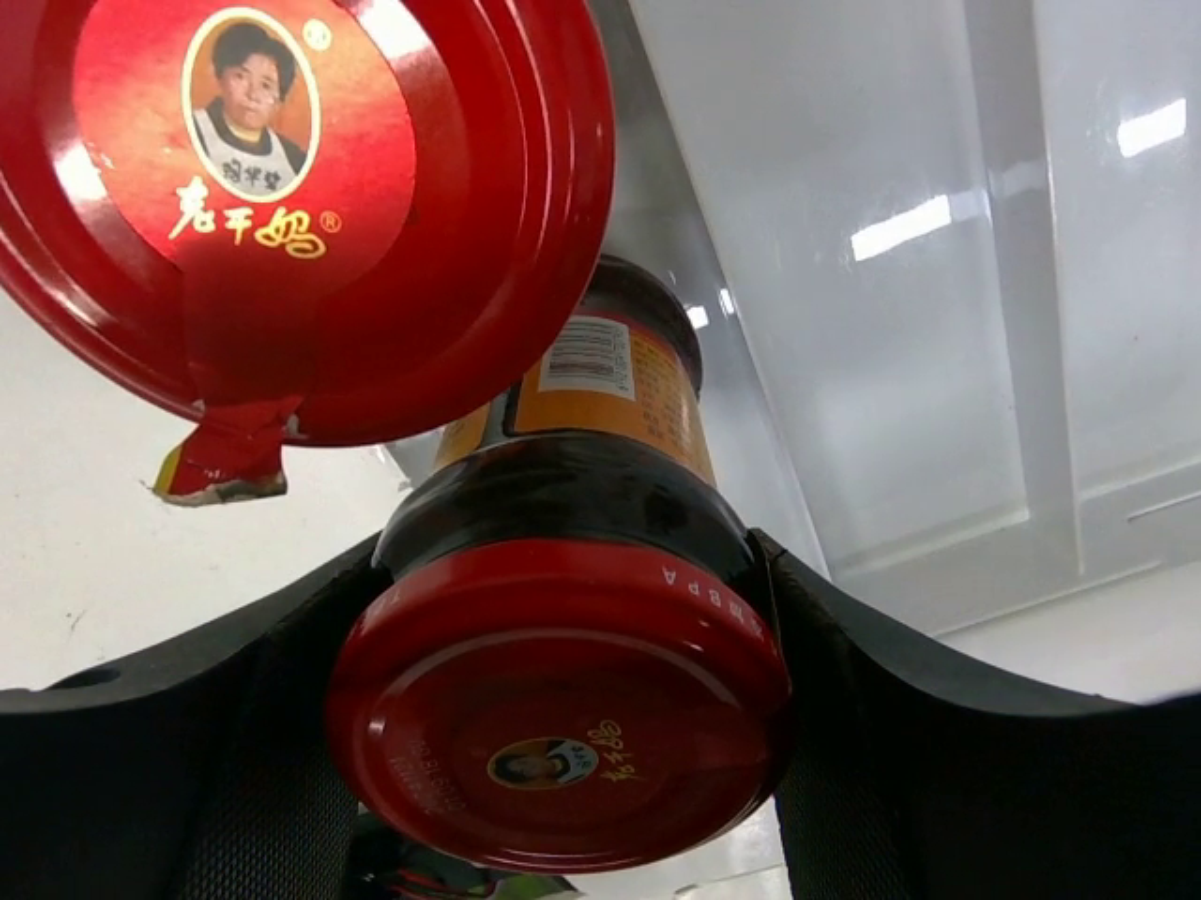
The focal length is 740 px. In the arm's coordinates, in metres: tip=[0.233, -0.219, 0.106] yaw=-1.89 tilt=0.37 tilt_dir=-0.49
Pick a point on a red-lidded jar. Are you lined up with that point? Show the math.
Red-lidded jar: pixel (558, 709)
Spot straight below the gripper: (570, 539)
Gap right in the picture: about -0.003 m
Gap up in the picture: about 0.016 m, ignoring height (the point only appears below the landing spot because of the viewpoint)
Picture right, in the arm's axes = (cos(yaw), sin(yaw)) = (cos(-1.89), sin(-1.89)) = (-0.314, -0.949)
Picture up, in the arm's axes = (-sin(yaw), cos(yaw)) = (0.949, -0.314)
Move = gap right * picture right + gap up * picture up = -0.003 * (-0.314, -0.949) + 0.016 * (0.949, -0.314) = (0.016, -0.002) m
New position = tip + move = (0.233, -0.219) + (0.016, -0.002) = (0.249, -0.221) m
Length of the move = sqrt(0.016^2 + (-0.002)^2) = 0.016 m
Lined up (within 0.02 m)? 0.016 < 0.02, so yes
